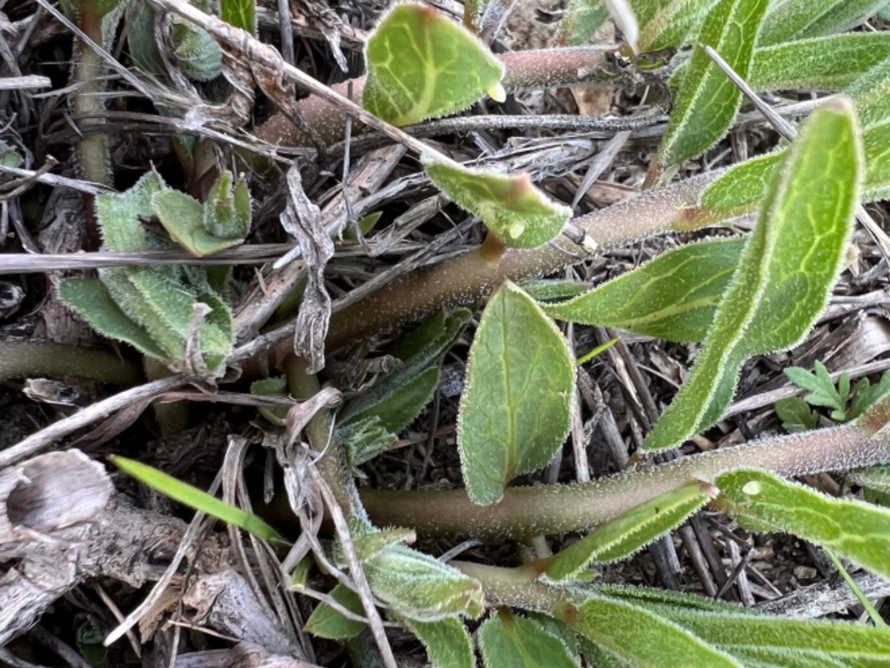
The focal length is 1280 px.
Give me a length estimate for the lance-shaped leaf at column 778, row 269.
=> 4 cm.
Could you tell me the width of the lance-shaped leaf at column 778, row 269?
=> 1 cm.
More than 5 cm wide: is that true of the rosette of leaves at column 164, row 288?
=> Nope.
